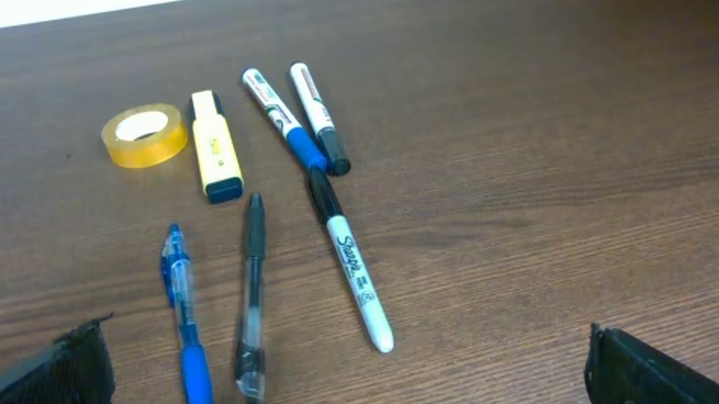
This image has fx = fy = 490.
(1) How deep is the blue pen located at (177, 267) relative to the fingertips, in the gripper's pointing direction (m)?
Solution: 0.156 m
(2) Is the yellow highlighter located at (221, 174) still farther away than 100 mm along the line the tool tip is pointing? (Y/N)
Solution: Y
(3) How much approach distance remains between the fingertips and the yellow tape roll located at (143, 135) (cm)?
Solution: 26.7 cm
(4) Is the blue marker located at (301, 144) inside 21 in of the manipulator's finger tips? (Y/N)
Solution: Y
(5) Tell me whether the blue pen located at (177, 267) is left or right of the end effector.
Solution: Left
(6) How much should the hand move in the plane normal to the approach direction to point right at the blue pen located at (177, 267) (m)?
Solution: 0.099 m left; 0.092 m down
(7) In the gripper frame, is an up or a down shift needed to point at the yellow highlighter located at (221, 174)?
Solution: Down
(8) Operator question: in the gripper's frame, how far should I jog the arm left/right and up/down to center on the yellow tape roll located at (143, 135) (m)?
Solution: 0.156 m left; 0.054 m down
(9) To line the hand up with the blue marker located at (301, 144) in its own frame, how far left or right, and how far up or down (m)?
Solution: 0.037 m left; 0.053 m down
